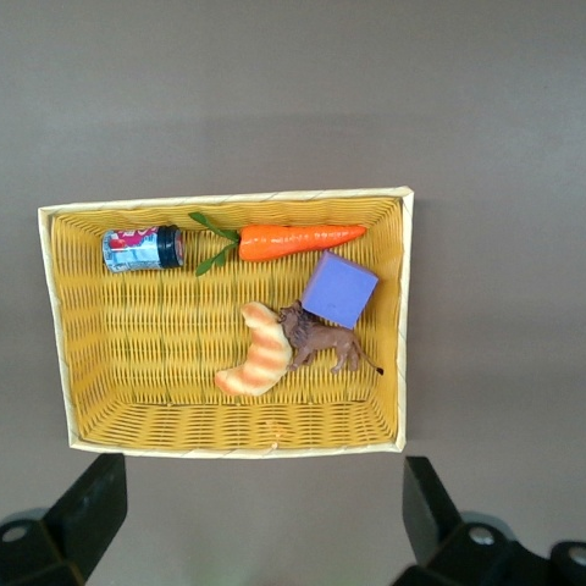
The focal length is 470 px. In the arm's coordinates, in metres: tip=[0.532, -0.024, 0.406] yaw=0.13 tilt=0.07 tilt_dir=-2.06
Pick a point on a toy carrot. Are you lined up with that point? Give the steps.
Toy carrot: pixel (261, 243)
Spot straight below the gripper: (301, 288)
Gap right in the image ≈ -0.041 m
Gap up in the image ≈ 0.056 m
Image right, in the arm's axes = (cos(yaw), sin(yaw)) = (cos(0.13), sin(0.13)) = (0.992, 0.130)
Image up, in the arm's axes = (-sin(yaw), cos(yaw)) = (-0.130, 0.992)
Move = gap right * image right + gap up * image up = -0.041 * (0.992, 0.130) + 0.056 * (-0.130, 0.992) = (-0.048, 0.050) m
Target = tip + move = (0.532, -0.024) + (-0.048, 0.050) = (0.484, 0.026) m
Length of the move = sqrt((-0.048)^2 + 0.050^2) = 0.069 m
Lined up (within 0.02 m)? 0.069 >= 0.02, so no
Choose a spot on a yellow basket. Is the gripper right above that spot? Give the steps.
Yellow basket: pixel (144, 336)
Spot straight below the gripper: (301, 288)
Gap right in the image ≈ -0.192 m
Gap up in the image ≈ -0.057 m
Image right, in the arm's axes = (cos(yaw), sin(yaw)) = (cos(0.13), sin(0.13)) = (0.992, 0.130)
Image up, in the arm's axes = (-sin(yaw), cos(yaw)) = (-0.130, 0.992)
Move = gap right * image right + gap up * image up = -0.192 * (0.992, 0.130) + (-0.057) * (-0.130, 0.992) = (-0.183, -0.082) m
Target = tip + move = (0.532, -0.024) + (-0.183, -0.082) = (0.349, -0.106) m
Length of the move = sqrt((-0.183)^2 + (-0.082)^2) = 0.201 m
Lined up (within 0.02 m)? 0.201 >= 0.02, so no
